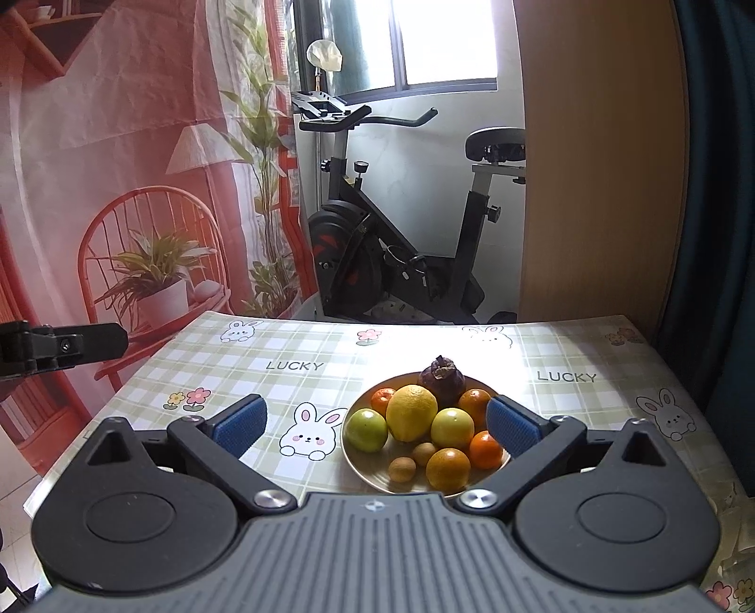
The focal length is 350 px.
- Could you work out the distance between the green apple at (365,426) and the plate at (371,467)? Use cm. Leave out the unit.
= 4.5
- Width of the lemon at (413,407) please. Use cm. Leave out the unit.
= 5.1
